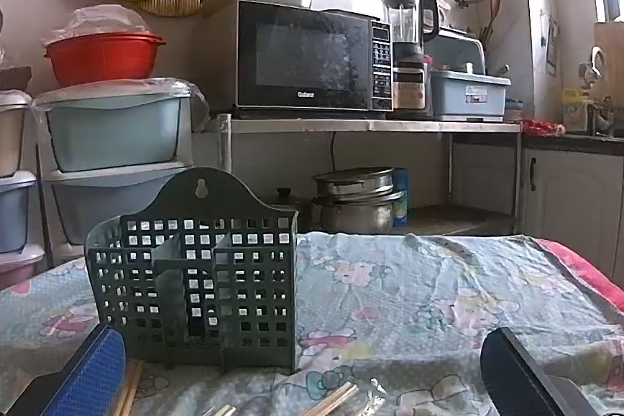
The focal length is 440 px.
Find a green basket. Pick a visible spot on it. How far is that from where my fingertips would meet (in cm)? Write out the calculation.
Where the fingertips would meet: at (305, 332), depth ≈ 12.9 cm
Green basket: at (192, 277), depth ≈ 33.5 cm
Forward = object depth - fingertip depth = 33.5 - 12.9 = 20.6 cm
Right of the fingertips ≈ -8.7 cm
Down from the fingertips ≈ 1.6 cm
Total distance = sqrt(forward^2 + right^2 + down^2) = sqrt(20.6^2 + (-8.7)^2 + 1.6^2) = 22.4 cm
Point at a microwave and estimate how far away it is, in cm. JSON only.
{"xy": [256, 57], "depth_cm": 96.0}
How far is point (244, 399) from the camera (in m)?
0.299
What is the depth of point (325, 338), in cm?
39.5
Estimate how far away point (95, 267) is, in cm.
33.5
